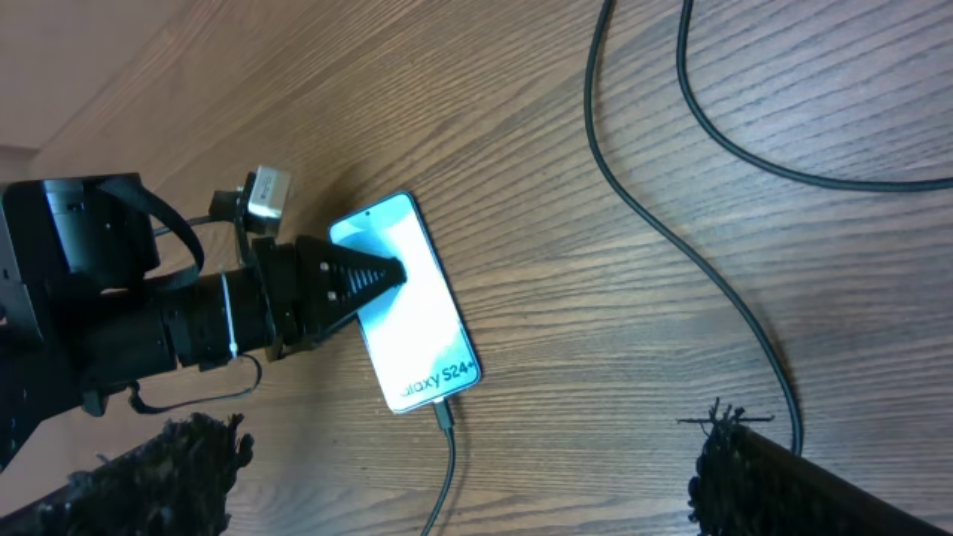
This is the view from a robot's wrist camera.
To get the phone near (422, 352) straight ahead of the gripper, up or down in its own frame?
down

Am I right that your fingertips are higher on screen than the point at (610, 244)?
no

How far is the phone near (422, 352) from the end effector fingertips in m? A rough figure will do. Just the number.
0.29

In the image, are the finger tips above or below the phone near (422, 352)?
below

